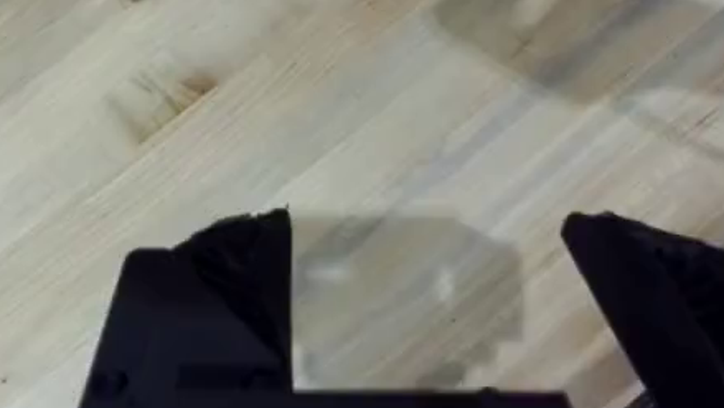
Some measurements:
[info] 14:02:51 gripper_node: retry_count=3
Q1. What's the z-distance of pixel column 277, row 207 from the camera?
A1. around 43.4 cm

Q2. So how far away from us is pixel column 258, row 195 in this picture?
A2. around 43.3 cm

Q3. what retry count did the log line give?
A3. 3

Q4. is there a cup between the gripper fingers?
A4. no, there's no cup there

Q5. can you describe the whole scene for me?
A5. a pale wood surface with diagonal grain fills most of the view, with a small brown knot toward the upper left. two black gripper fingers reach in from the bottom, spread apart, and there are soft shadows on the wood between them and at the upper right. nothing is being held.

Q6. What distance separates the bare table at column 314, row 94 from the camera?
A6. around 44.3 cm

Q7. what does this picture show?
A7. it shows a dark two-fingered gripper open over an empty, pale wooden surface.

